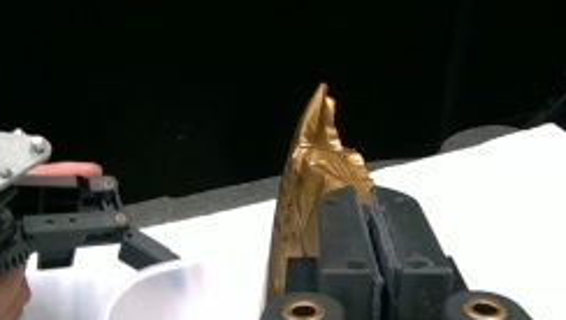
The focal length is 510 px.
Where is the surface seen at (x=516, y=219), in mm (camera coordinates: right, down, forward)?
(172, 43, 357)

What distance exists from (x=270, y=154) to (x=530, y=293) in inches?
38.69

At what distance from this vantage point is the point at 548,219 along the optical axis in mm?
355

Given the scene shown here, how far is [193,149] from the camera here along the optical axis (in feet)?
3.90

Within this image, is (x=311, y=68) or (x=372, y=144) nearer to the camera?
(x=311, y=68)

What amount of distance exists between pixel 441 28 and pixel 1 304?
1.16 m

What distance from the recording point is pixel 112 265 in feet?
1.13

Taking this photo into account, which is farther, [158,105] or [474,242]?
[158,105]

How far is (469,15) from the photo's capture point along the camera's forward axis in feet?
4.00

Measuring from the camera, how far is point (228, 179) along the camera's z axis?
1.26 m

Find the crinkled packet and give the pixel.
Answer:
(316, 163)

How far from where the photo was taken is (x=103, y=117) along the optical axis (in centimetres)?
109.2

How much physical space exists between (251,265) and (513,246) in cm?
20.6

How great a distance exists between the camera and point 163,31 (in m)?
1.03

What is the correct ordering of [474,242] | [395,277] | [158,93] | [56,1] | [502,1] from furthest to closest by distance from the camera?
[502,1], [158,93], [56,1], [474,242], [395,277]

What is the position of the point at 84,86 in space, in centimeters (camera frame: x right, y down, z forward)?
(-39.4, -14.4, 104.7)

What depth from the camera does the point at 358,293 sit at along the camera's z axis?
0.250ft

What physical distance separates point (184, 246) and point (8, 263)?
0.428ft
